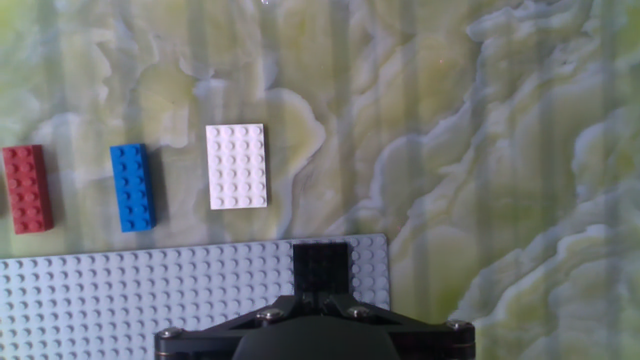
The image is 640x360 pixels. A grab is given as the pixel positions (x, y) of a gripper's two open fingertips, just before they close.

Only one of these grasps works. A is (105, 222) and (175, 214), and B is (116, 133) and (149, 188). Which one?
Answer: A

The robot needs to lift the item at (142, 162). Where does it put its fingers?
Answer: [[99, 190], [171, 184]]

